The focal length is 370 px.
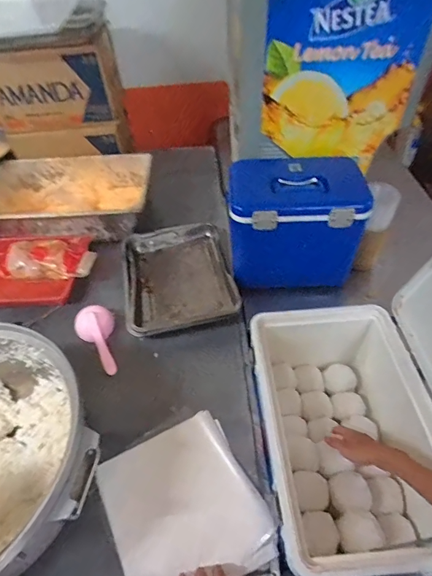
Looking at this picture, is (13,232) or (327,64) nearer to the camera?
(327,64)

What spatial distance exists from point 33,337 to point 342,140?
84.4cm

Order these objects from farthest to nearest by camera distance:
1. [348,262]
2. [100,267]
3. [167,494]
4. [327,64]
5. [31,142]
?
[31,142] → [100,267] → [348,262] → [327,64] → [167,494]

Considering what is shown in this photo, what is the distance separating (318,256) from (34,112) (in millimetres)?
1006

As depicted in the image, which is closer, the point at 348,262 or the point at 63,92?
the point at 348,262

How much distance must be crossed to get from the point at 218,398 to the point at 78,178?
957 mm

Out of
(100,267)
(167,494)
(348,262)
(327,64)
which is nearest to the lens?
(167,494)

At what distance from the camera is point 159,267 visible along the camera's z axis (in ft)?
3.588

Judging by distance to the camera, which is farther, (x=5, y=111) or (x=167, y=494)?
(x=5, y=111)

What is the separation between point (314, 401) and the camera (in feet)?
2.893

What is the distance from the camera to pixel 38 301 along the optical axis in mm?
1026

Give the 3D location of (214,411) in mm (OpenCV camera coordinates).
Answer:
(-3, 275, 821)

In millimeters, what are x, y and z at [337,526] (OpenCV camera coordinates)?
(227, 447, 683)

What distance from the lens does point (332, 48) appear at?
78.6 centimetres

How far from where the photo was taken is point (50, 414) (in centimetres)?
76.3

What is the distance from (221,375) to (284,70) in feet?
2.293

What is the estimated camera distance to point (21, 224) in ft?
3.716

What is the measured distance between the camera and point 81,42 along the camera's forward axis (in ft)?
3.358

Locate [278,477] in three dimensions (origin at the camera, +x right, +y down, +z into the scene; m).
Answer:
(0.108, 0.325, 0.627)

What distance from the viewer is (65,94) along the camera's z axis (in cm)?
117.8

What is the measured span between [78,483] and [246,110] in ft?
3.318

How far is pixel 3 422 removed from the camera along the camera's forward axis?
0.768 meters

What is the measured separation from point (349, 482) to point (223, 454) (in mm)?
257
